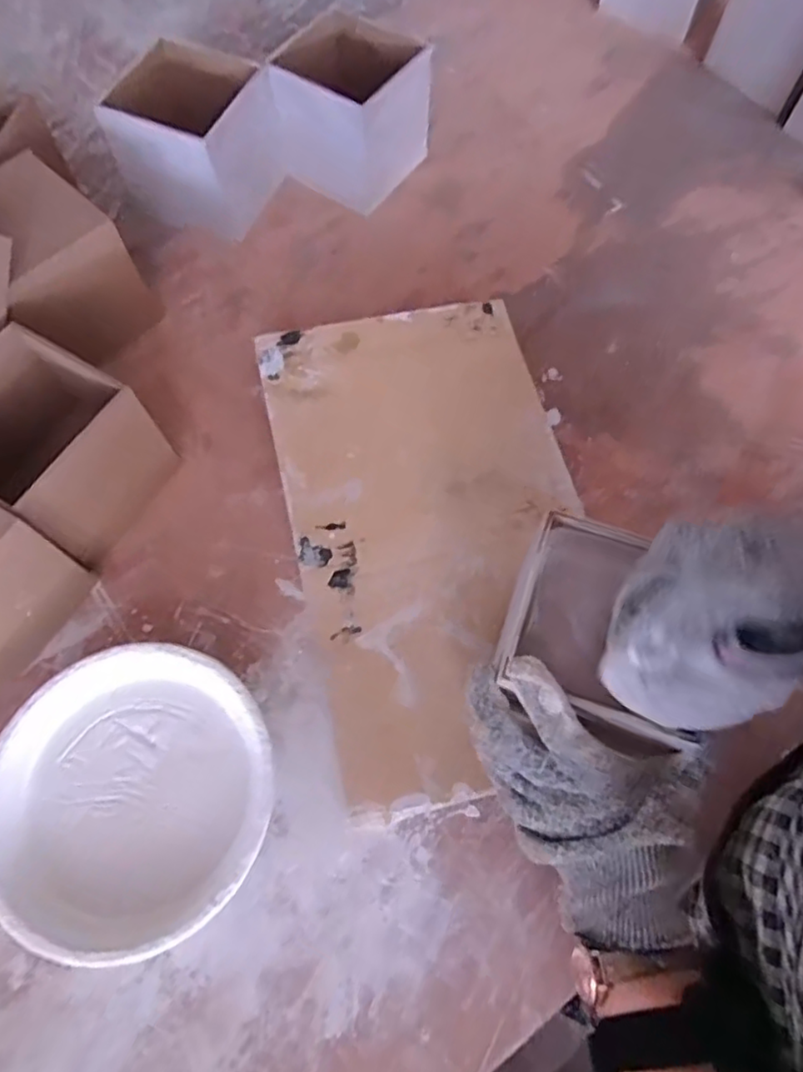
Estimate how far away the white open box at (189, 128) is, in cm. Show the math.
Opposite edges: (187, 44), (187, 227)
Physical size ≈ 17.3 cm
Size in the image = 227 − 44 = 183 px
Focal length ≈ 630 px
Distance = focal length × physical size ÷ size in the image = 630 × 17.3 ÷ 183 = 59.6 cm
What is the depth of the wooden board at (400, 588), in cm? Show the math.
Opposite edges: (389, 314), (483, 792)
Physical size ≈ 38.4 cm
Size in the image = √((483 − 389)² + (792 − 314)²) = 487 px
Distance = focal length × physical size ÷ size in the image = 630 × 38.4 ÷ 487 = 49.7 cm
